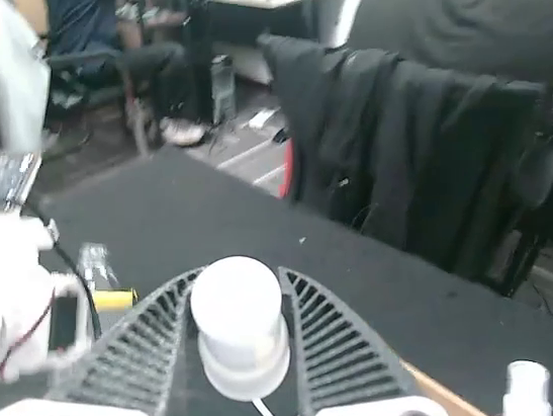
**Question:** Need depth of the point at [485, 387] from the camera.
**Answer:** 40.8 cm

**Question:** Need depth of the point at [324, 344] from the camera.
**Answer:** 9.8 cm

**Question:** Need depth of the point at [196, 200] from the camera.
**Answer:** 63.5 cm

